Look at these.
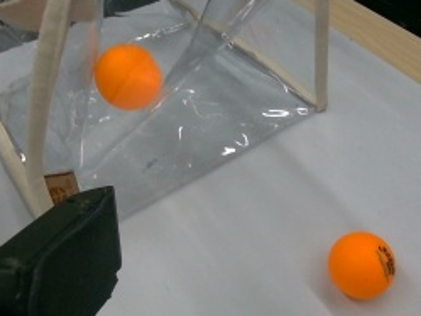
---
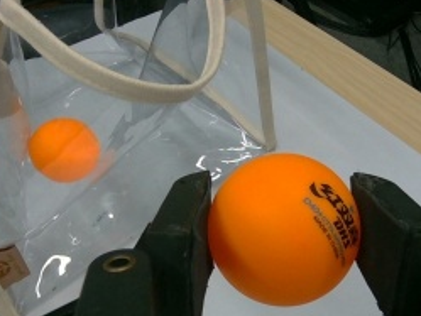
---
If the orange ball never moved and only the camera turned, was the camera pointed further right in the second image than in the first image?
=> Yes.
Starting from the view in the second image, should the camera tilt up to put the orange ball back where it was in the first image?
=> No.
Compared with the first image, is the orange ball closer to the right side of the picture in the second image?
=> No.
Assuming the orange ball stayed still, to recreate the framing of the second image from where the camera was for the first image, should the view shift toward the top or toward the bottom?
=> Toward the top.
